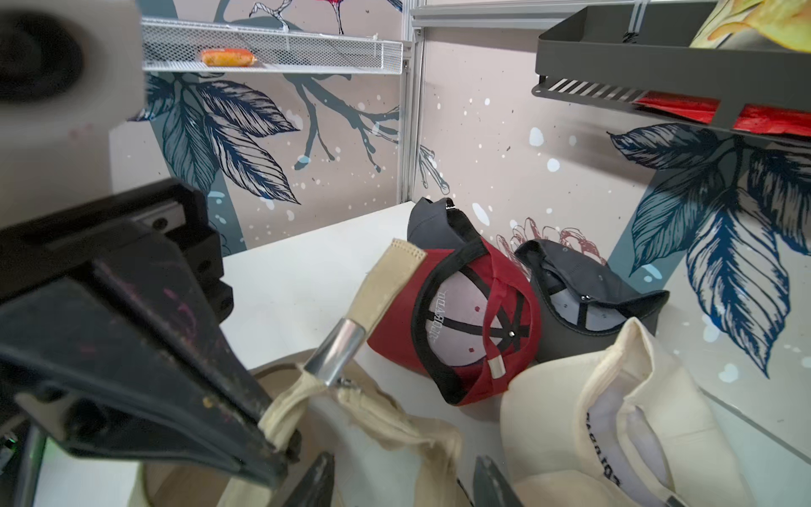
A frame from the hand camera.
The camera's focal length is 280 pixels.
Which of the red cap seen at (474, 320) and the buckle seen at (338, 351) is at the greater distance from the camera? The red cap.
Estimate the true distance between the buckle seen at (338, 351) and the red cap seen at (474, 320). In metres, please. 0.401m.
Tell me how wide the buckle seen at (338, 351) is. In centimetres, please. 1.1cm.
